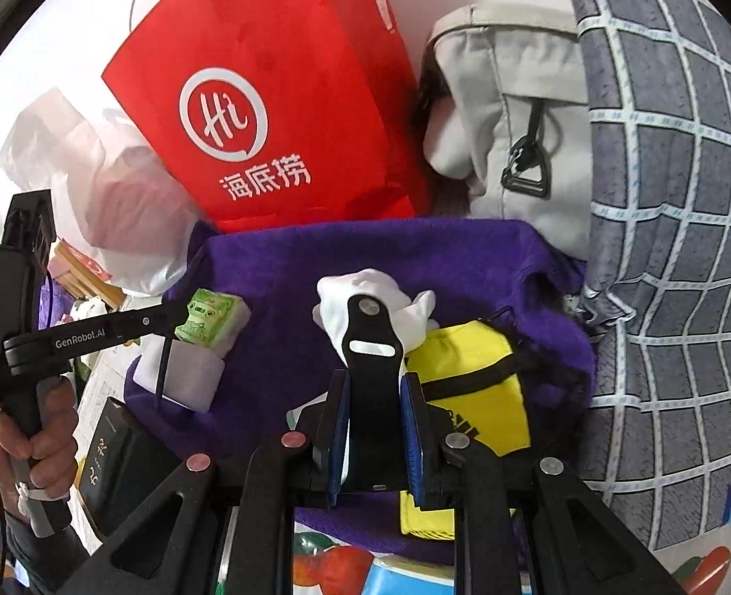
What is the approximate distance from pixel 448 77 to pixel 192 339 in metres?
0.275

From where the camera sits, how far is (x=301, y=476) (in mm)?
67

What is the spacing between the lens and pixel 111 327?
5.10 inches

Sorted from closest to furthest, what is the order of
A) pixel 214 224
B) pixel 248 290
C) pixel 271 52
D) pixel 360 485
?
pixel 360 485, pixel 271 52, pixel 248 290, pixel 214 224

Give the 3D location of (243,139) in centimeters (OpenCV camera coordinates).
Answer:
(-9.4, -12.0, 20.2)

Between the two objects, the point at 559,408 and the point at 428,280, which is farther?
the point at 428,280

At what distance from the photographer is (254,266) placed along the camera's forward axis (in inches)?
11.66

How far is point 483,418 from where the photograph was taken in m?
0.126

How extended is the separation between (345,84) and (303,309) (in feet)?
0.568

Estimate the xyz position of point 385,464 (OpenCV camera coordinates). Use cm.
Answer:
(0.6, 5.6, 9.4)

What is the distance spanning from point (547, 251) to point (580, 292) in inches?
1.35

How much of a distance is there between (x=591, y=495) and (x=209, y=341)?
26.3 cm

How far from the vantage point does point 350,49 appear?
137 mm

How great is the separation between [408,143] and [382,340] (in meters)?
0.161

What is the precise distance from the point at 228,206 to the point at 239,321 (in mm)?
116

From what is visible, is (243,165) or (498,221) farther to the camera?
(243,165)

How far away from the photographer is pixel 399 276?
237 millimetres

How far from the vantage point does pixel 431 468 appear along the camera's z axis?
6.8cm

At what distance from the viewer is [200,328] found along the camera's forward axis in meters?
0.244

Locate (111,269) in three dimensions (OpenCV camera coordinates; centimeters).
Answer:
(-31.2, -3.5, 28.5)

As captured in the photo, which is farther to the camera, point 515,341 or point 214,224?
point 214,224

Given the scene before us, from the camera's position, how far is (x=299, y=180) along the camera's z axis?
0.227 meters

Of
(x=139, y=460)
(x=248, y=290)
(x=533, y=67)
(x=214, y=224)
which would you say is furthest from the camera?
(x=214, y=224)
